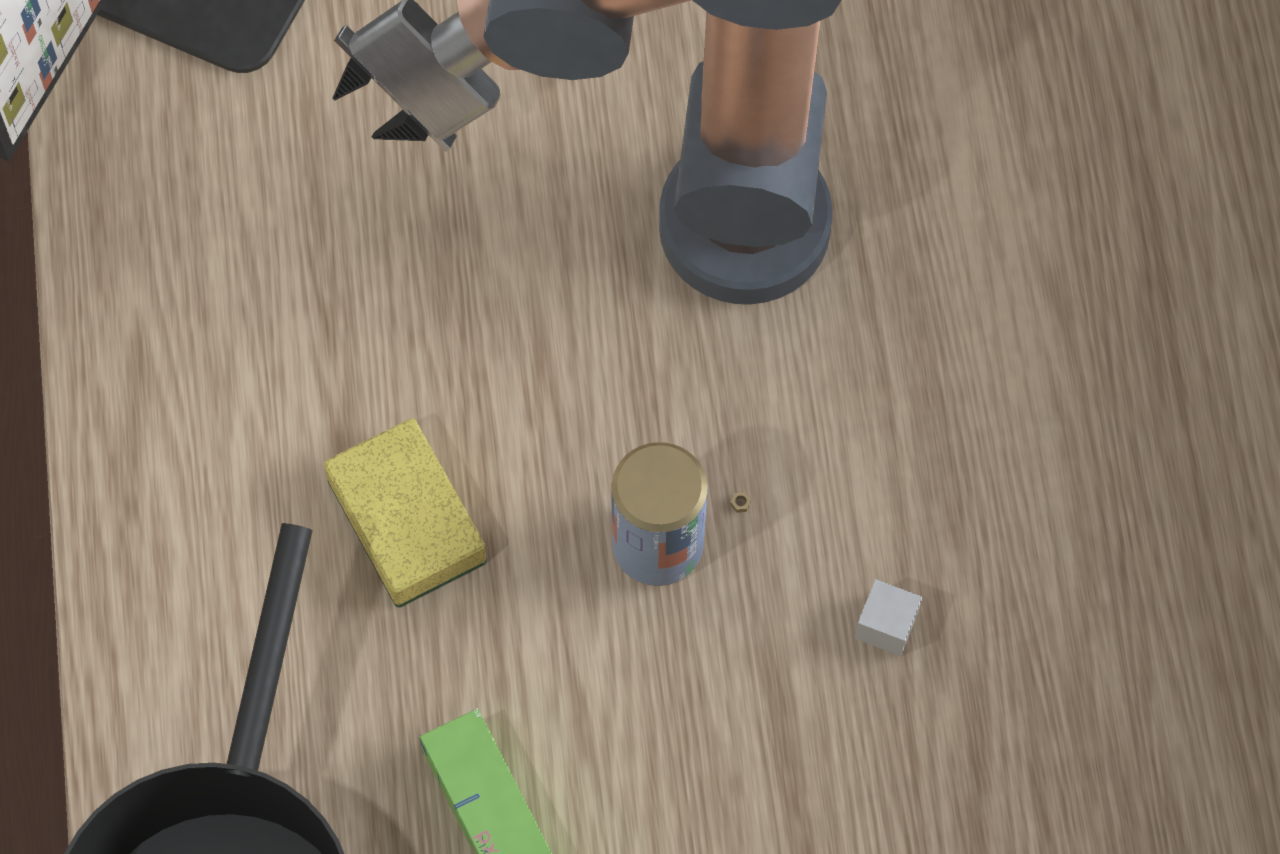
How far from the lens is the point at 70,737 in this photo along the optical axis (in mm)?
2274

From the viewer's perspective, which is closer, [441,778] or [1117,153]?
[441,778]

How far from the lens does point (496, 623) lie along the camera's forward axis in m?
2.307

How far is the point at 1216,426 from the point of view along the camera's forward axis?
2.366m

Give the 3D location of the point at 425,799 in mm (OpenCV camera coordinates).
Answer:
(-150, 261, 2258)

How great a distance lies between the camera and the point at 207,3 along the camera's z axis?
2481mm

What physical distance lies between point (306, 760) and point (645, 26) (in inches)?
24.89

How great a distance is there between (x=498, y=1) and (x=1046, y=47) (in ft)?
1.730

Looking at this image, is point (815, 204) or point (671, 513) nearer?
point (671, 513)

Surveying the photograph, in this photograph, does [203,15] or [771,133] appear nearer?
[771,133]

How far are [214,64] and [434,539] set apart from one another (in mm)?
438

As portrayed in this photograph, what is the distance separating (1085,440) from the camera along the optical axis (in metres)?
2.361

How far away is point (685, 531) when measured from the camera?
2222mm

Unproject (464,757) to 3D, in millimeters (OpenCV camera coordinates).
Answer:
(-121, 229, 2230)

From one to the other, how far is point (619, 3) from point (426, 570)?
43.9 centimetres

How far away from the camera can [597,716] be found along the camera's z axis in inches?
89.83

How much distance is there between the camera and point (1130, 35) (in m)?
2.486
